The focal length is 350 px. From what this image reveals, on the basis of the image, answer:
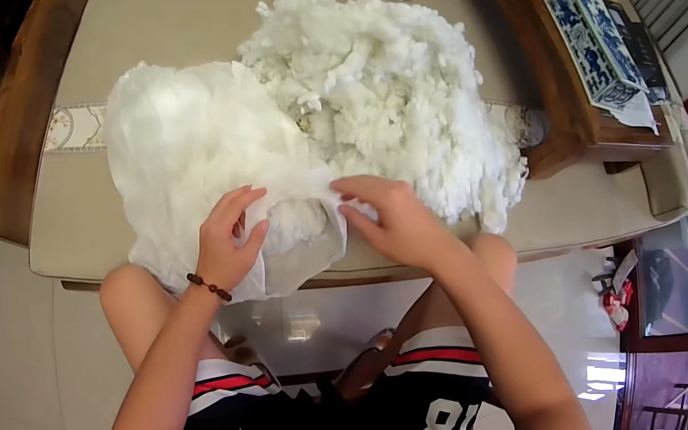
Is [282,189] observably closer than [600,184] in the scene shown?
Yes

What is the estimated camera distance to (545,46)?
0.553 metres

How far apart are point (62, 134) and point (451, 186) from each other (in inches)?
27.67

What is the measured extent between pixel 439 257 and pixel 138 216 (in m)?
0.425

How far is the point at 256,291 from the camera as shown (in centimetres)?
50.7

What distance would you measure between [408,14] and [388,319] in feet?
2.655

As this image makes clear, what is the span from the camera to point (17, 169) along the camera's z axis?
1.355ft

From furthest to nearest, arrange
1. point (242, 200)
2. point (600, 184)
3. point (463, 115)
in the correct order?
point (600, 184) > point (463, 115) > point (242, 200)

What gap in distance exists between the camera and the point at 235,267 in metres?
0.437

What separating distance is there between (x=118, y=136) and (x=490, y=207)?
0.625 metres

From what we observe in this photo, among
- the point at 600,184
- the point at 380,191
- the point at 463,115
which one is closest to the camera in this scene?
the point at 380,191

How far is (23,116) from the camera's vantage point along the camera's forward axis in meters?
0.416

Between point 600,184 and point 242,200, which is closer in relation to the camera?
point 242,200

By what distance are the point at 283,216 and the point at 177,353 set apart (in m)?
0.257

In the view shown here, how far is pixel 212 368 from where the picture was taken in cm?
43.3

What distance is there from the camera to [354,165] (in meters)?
0.528

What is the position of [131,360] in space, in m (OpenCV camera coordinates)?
(-0.291, 0.212, 0.403)

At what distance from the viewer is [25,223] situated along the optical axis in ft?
1.412

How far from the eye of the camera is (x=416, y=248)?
0.369 meters

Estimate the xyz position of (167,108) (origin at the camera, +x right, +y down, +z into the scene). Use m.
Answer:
(-0.245, -0.150, 0.437)

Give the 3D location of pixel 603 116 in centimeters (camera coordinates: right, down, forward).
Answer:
(49.9, -17.3, 51.5)

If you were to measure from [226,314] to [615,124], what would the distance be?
1154 millimetres

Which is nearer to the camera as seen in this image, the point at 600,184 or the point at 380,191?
the point at 380,191
